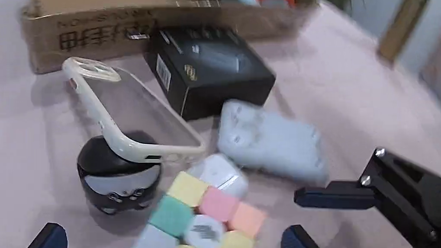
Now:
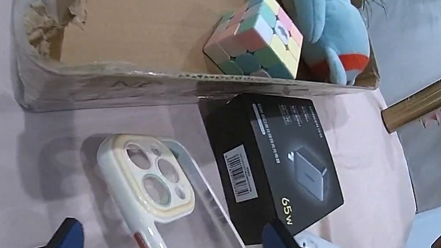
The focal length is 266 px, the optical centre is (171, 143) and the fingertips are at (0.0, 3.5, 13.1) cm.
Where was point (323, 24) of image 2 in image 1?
out of view
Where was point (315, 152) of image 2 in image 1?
[227, 48]
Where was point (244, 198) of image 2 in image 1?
[168, 83]
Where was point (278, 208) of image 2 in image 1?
[182, 75]
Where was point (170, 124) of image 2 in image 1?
[121, 65]
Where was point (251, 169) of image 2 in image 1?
[165, 64]
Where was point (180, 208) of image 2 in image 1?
[102, 74]
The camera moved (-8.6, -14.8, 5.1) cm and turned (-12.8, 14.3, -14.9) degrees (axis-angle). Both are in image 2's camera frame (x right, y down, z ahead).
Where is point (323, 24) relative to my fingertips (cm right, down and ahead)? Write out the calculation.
Same point in image 1: out of view, so can't triangulate
Depth by eye ≈ 21.7 cm
Right of the camera ≈ 15.4 cm
Down from the camera ≈ -12.1 cm
Offset = (right, down, depth) - fingertips = (15.4, -12.1, 21.7) - (0.0, 3.5, 13.1) = (15.4, -15.6, 8.6) cm
Between the fingers? no
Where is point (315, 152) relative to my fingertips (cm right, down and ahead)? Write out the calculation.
Same point in image 1: (227, 48)
Lens distortion: significant, but it mostly cancels in the depth
Corrected for the turn = (227, 48) rotated by (12.8, -14.3, 14.9) degrees = (195, -10)
Shift in y = -10 - 152 = -162 px
Pixels from centre = -10 - 143 = -153 px
Depth = (focal length * move down - pixels from centre * move ahead) / shift = (266 * (-14.8) - (-153) * 5.1) / (-162) = (-3936.8 - (-780.3)) / (-162) = -3156.5 / (-162) = 19.5 cm
Right of the camera ≈ 11.8 cm
Down from the camera ≈ 0.7 cm
Offset = (right, down, depth) - fingertips = (11.8, 0.7, 19.5) - (0.0, 3.5, 13.1) = (11.8, -2.8, 6.4) cm
Between the fingers? no
